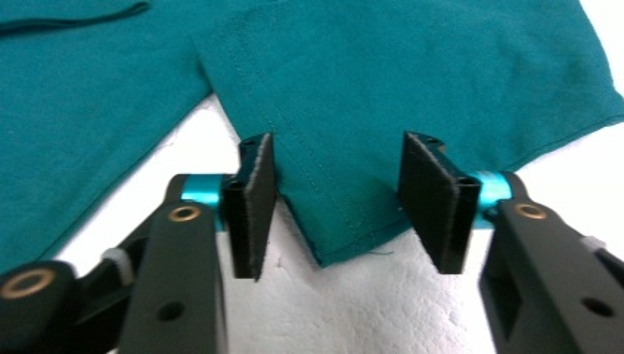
As for the spot at pixel [525, 103] and the spot at pixel [505, 334], the farther away is the spot at pixel [525, 103].
Between the spot at pixel [247, 42] and the spot at pixel [399, 285], the lens is nearest to the spot at pixel [399, 285].
In camera coordinates, the sleeve cuff seen at [335, 221] has a depth of 0.101 m.
The camera is separated from the spot at pixel [129, 102] by 0.119 m.
A string stretched from the sleeve cuff seen at [335, 221] to the spot at pixel [399, 285] would measure 0.027 m.
Between the spot at pixel [182, 127] and the spot at pixel [505, 334], the distance is 0.115 m.
The real-world distance between the spot at pixel [247, 42] and the spot at pixel [129, 102] is approximately 0.051 m.
